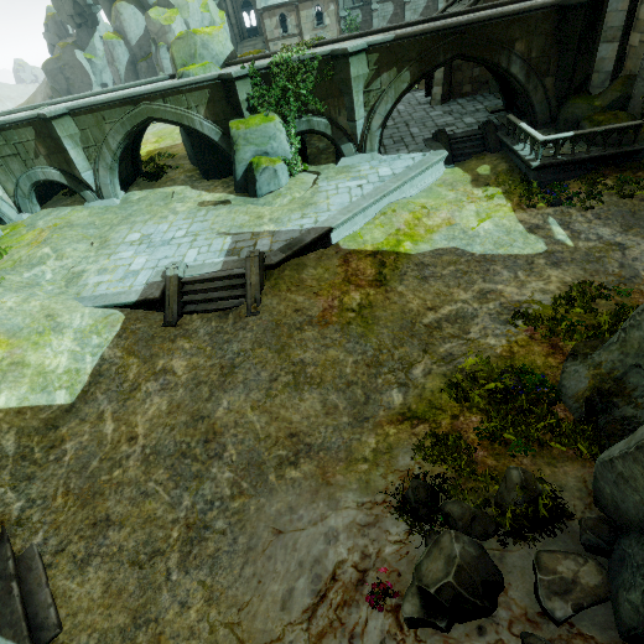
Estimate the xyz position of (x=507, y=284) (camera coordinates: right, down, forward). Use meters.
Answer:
(5.91, -1.25, 12.88)

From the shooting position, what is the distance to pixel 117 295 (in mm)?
13857

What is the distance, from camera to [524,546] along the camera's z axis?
6155 millimetres

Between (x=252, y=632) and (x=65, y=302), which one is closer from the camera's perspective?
(x=252, y=632)

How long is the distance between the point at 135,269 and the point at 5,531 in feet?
30.4

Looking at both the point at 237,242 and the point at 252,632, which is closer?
the point at 252,632

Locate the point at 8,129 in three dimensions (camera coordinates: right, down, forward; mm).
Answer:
(-15798, -9708, 18801)

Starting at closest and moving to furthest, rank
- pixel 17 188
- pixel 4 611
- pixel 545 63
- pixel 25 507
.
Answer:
pixel 4 611 < pixel 25 507 < pixel 545 63 < pixel 17 188

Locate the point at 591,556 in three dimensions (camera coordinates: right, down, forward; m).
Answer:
(3.61, 3.13, 5.67)

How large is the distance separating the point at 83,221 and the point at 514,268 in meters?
20.3

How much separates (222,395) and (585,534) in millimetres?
8183

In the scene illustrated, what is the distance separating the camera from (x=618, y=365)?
8177 mm

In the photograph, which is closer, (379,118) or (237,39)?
(379,118)

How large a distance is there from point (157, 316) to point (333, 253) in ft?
22.4

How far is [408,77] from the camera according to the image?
680 inches

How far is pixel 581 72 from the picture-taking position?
17304mm

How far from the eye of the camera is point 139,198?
831 inches

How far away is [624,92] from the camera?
1609 centimetres

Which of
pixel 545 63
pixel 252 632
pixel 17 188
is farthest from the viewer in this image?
pixel 17 188

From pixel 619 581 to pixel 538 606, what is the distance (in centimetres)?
102

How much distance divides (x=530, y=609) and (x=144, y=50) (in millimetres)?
55702

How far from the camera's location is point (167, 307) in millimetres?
13637

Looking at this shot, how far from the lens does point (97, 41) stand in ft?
183
